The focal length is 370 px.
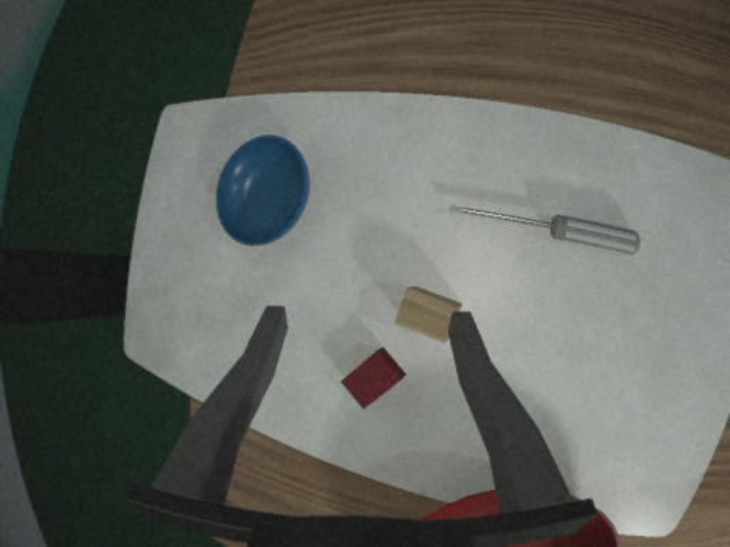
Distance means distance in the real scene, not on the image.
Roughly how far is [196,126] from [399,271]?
0.29 m

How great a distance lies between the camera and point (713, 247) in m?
0.20

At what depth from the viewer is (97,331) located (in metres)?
1.61

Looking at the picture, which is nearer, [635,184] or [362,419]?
[635,184]

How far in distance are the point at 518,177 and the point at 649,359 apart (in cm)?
17.6

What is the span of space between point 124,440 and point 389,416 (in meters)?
2.00

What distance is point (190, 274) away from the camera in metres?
0.37

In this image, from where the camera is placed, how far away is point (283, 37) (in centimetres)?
33.3

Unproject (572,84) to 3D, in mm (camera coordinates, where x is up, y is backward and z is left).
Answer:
(153, -238, -168)

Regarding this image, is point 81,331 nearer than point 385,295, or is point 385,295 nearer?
point 385,295

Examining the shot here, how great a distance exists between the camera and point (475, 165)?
0.27m

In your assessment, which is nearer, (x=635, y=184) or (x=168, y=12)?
(x=635, y=184)

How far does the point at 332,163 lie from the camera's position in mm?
308

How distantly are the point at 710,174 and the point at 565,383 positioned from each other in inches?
8.39

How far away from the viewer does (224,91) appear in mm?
1300

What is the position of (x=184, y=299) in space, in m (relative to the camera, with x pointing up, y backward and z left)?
(-0.029, -0.370, 0.198)

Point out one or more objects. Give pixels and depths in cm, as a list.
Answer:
- bowl [263,190]: 32.9 cm
- block [427,312]: 24.9 cm
- screwdriver [575,231]: 22.5 cm

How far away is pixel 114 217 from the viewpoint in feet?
5.09
